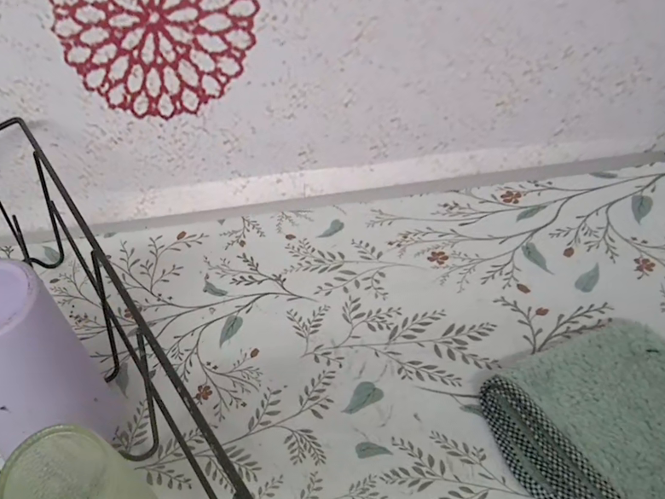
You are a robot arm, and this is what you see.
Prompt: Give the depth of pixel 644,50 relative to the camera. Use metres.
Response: 0.573 m.

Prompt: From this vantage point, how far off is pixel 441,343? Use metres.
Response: 0.455 m.

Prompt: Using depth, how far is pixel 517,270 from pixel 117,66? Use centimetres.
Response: 36.8 cm.

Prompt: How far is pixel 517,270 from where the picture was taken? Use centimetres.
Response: 50.4 cm.

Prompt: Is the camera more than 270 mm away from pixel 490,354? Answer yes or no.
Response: Yes.

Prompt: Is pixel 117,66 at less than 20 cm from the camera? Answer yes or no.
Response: No.

